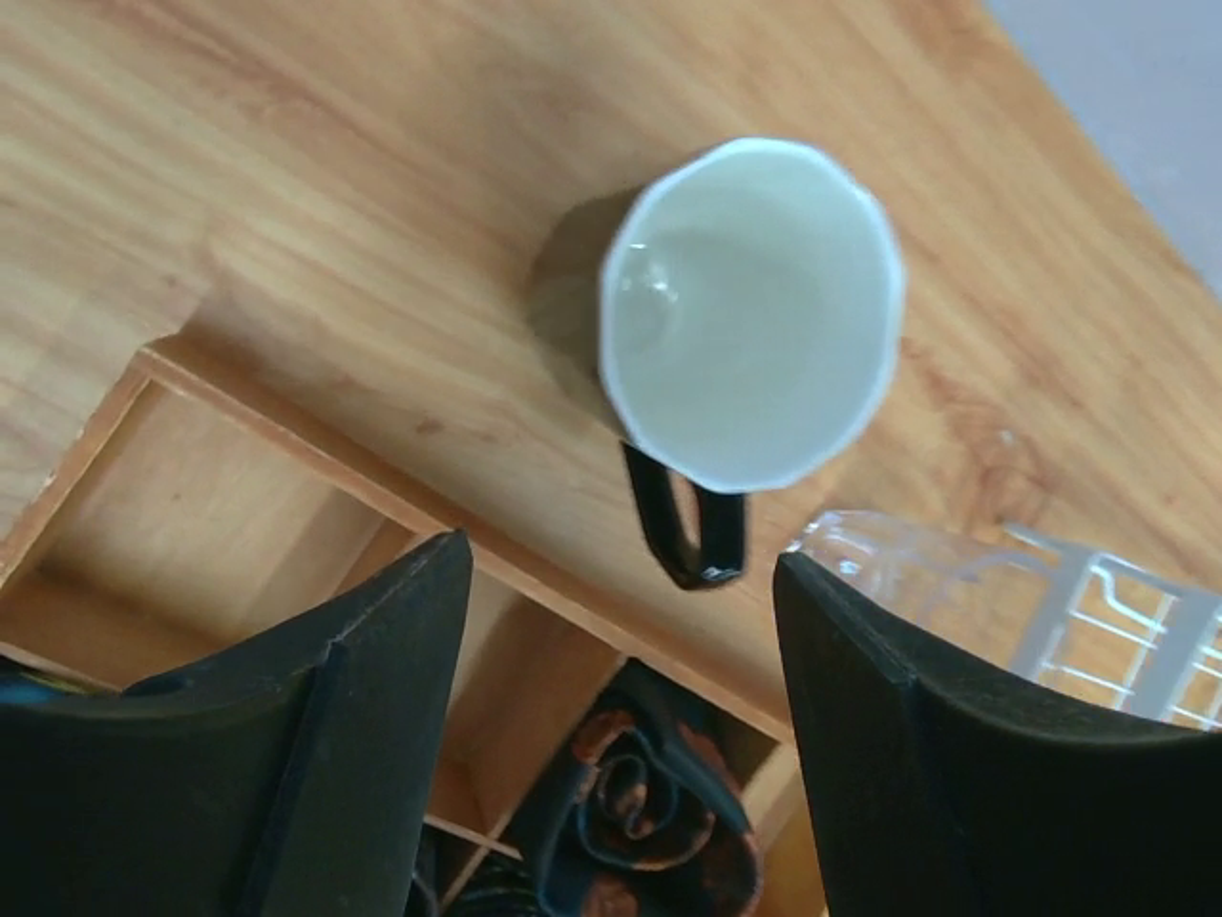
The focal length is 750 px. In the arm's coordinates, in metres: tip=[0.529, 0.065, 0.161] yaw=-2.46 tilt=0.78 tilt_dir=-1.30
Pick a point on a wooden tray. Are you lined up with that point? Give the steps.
Wooden tray: at (205, 511)
Where the gripper would land, going straight down: (487, 452)
Offset right in the picture ≈ -0.094 m
Offset up in the picture ≈ -0.016 m
Picture right, in the arm's axes = (cos(yaw), sin(yaw)) = (cos(-2.46), sin(-2.46)) = (-0.777, -0.630)
Picture up, in the arm's axes = (-sin(yaw), cos(yaw)) = (0.630, -0.777)
Move = offset right * picture right + offset up * picture up = -0.094 * (-0.777, -0.630) + (-0.016) * (0.630, -0.777) = (0.063, 0.072) m
Goal = tip + move = (0.529, 0.065) + (0.063, 0.072) = (0.592, 0.137) m
Distance to move = sqrt(0.063^2 + 0.072^2) = 0.096 m
Lined up (within 0.02 m)? 0.096 >= 0.02, so no
